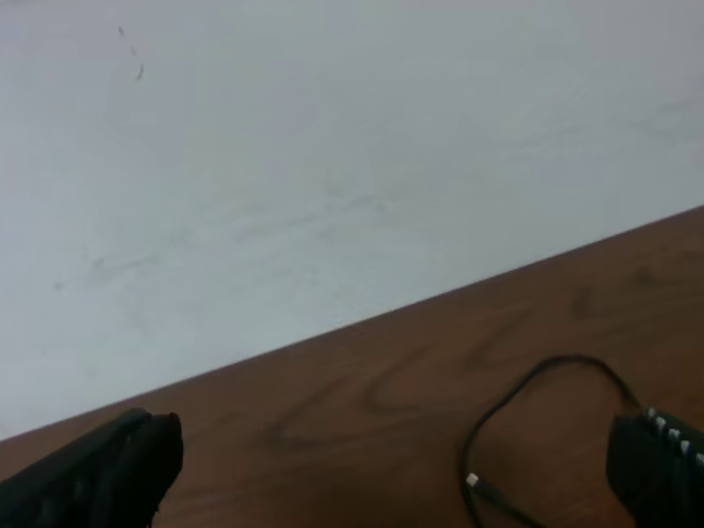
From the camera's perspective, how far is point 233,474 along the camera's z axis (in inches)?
17.83

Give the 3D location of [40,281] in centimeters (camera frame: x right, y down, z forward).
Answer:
(-25.1, 1.4, 45.4)

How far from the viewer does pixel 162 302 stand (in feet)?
1.63

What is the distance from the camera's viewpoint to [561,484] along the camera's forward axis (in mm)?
400

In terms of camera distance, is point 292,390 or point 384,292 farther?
point 384,292

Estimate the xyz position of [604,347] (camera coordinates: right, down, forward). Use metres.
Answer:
(0.244, 0.081, 0.499)

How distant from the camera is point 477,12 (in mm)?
438

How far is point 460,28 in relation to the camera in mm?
441

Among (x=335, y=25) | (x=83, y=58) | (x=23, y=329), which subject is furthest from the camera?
(x=23, y=329)

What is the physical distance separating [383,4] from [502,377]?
339mm

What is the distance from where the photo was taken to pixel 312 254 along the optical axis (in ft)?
1.70

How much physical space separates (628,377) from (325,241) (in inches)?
12.06

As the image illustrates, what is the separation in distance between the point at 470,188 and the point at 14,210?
0.39 meters

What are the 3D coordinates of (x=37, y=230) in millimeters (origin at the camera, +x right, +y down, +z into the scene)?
(-241, -26, 431)

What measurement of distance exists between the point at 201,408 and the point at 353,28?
1.189ft

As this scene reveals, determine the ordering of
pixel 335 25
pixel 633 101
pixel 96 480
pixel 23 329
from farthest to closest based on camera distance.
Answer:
pixel 633 101 > pixel 23 329 > pixel 335 25 > pixel 96 480

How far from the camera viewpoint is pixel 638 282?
56.4 centimetres

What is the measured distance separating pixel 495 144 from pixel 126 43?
12.84 inches

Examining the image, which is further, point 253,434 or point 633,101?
point 633,101

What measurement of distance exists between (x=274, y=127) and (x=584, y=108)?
312 millimetres

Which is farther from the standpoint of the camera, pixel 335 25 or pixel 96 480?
pixel 335 25

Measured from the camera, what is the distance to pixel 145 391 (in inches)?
21.46

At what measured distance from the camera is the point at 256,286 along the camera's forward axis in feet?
1.70
